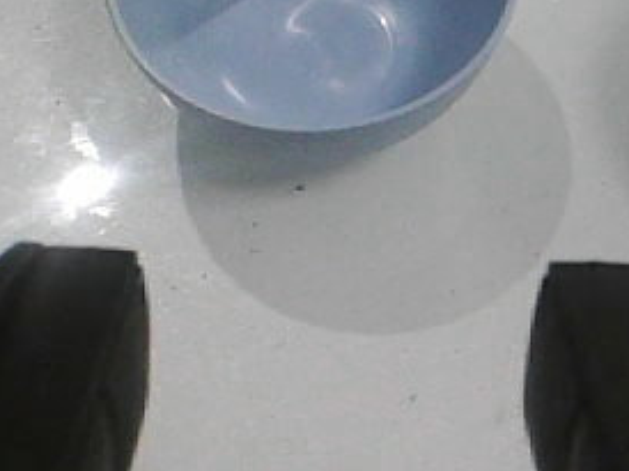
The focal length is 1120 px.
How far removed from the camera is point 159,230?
380mm

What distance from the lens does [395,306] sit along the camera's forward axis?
0.36m

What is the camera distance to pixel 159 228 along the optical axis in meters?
0.38

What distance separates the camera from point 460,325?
36.1 cm

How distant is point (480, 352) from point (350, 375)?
4.1 cm

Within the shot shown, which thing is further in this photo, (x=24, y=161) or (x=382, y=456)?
(x=24, y=161)

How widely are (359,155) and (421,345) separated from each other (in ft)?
0.20

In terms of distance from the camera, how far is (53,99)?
405 mm

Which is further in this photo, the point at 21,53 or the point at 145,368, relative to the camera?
the point at 21,53

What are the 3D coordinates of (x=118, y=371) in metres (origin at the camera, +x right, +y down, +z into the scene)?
(-0.017, 0.012, 0.103)

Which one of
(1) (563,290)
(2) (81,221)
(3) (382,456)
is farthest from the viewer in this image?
(2) (81,221)

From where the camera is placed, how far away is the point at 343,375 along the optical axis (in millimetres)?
355

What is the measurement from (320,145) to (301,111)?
2.26 inches

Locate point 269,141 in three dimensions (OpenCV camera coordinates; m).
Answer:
(-0.014, -0.029, 0.345)

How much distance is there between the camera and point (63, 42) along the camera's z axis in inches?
16.40

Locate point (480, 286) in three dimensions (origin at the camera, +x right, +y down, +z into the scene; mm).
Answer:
(53, 16, 366)

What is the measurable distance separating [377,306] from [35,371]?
0.27 meters

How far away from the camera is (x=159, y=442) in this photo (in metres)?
0.35

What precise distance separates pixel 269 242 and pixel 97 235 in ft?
0.19

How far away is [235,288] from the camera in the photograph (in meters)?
0.37

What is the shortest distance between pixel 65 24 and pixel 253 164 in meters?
0.10

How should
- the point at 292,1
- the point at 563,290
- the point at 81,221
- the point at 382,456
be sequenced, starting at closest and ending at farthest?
the point at 563,290 → the point at 382,456 → the point at 81,221 → the point at 292,1

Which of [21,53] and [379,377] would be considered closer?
[379,377]
